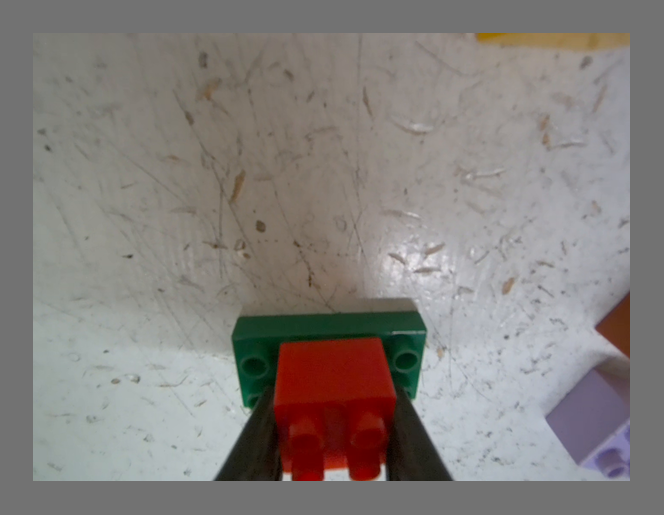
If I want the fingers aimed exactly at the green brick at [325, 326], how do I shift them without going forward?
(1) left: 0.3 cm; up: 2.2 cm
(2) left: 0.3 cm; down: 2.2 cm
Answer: 1
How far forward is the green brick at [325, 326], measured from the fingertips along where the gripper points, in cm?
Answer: 0.9 cm
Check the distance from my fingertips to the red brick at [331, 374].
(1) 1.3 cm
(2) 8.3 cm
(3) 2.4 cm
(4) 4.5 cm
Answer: 3
